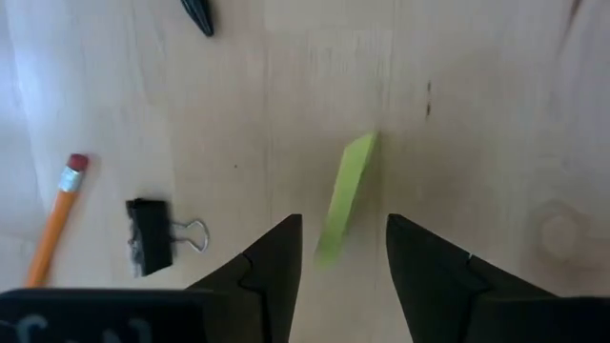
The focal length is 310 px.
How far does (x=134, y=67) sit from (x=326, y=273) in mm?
120

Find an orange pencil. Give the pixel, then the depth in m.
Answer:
[57,219], 0.163 m

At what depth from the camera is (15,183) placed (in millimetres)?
171

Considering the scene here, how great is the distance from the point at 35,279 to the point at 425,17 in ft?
0.785

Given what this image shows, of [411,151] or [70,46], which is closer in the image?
[411,151]

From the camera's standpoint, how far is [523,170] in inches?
3.81

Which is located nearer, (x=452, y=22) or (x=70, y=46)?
(x=452, y=22)

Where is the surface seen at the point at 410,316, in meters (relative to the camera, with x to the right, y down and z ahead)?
(0.029, 0.040, 0.086)

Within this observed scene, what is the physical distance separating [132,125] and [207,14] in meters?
0.062

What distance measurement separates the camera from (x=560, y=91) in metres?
0.090

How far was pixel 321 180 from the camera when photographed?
11.7cm

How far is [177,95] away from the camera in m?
0.129

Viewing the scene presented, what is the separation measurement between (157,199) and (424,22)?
0.429 ft

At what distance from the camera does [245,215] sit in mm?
130

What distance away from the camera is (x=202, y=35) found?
4.76 inches

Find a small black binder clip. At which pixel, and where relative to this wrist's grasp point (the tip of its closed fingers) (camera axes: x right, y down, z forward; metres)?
[152, 236], offset (-0.082, 0.010, 0.032)

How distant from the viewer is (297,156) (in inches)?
4.65

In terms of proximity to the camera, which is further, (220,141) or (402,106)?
(220,141)

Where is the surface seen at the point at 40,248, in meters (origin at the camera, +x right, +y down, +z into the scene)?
(-0.150, 0.041, 0.171)
